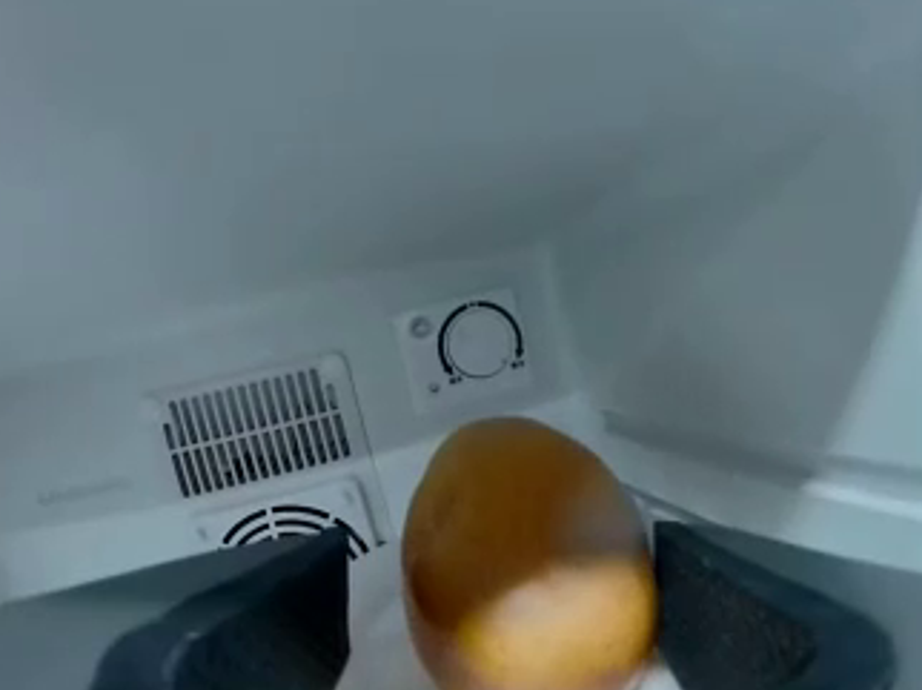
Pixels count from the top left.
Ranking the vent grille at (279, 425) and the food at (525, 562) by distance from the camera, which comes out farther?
the vent grille
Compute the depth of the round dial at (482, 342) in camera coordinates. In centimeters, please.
22.8 centimeters
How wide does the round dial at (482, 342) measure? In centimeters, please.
4.3 centimeters
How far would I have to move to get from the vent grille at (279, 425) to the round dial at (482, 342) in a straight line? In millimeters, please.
111 millimeters
